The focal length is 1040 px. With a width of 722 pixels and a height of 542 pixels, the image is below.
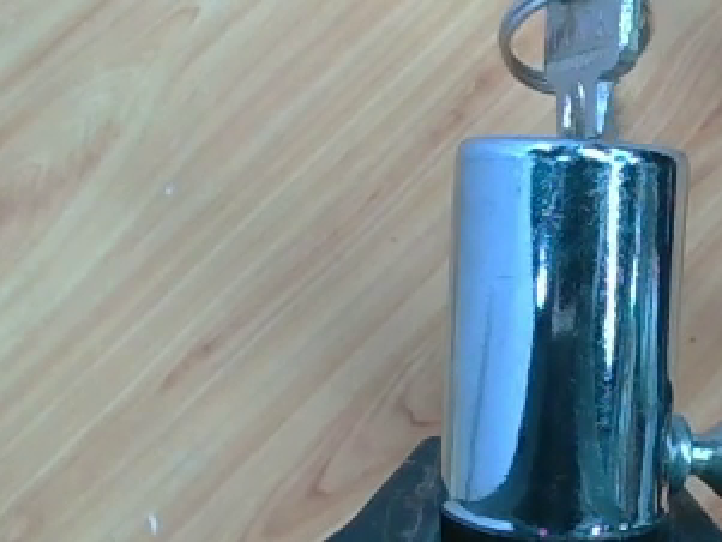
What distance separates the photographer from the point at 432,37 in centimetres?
41.7

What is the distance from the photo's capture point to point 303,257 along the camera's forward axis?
0.393m

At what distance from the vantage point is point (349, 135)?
40.9 cm

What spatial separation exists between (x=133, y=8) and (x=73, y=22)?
2.5 cm

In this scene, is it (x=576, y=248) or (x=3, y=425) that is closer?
(x=576, y=248)

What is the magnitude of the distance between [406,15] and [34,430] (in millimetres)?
209

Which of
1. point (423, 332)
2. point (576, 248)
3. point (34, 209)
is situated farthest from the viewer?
point (34, 209)

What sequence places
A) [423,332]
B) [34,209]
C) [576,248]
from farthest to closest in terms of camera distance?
[34,209] > [423,332] > [576,248]

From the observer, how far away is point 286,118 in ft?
1.368

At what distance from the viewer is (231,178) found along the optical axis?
412mm

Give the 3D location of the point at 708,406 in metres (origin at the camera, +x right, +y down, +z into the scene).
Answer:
(0.119, 0.046, 0.339)

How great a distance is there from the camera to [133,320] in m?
0.399

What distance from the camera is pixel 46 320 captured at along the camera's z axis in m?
0.407

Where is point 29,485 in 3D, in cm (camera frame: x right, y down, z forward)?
(-11.3, 7.6, 38.4)

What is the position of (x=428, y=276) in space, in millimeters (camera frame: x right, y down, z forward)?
(26, 2, 380)

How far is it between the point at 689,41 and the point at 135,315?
0.764 feet

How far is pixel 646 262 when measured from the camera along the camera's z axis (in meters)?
0.104

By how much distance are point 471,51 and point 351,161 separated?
65 millimetres

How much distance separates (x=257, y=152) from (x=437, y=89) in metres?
0.073

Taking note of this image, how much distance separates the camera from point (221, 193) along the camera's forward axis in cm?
41.1

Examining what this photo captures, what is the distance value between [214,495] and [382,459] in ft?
0.194

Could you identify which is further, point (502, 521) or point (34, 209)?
point (34, 209)
